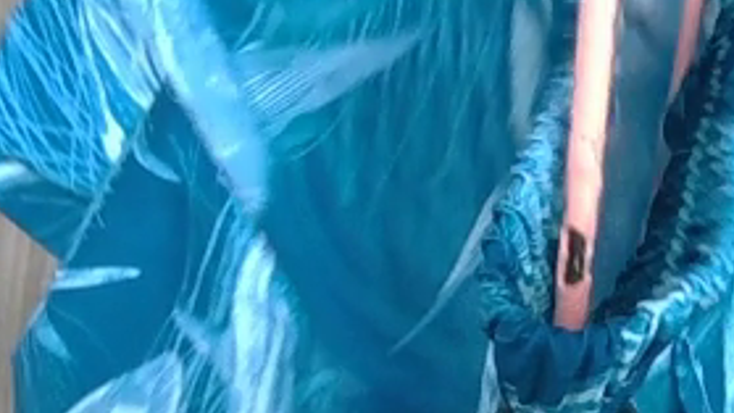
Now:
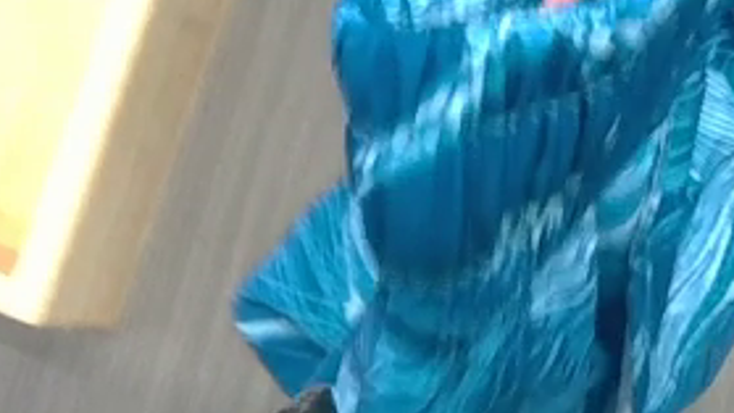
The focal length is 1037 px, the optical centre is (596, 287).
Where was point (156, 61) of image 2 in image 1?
out of view
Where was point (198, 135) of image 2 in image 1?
out of view
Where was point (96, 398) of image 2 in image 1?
out of view
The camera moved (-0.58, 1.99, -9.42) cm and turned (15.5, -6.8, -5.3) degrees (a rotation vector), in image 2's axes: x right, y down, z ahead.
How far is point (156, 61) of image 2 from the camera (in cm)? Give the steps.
Match in image 1: out of view, so can't triangulate
Depth: about 40.1 cm
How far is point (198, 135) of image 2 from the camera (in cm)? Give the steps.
Match in image 1: out of view, so can't triangulate
Depth: about 43.6 cm
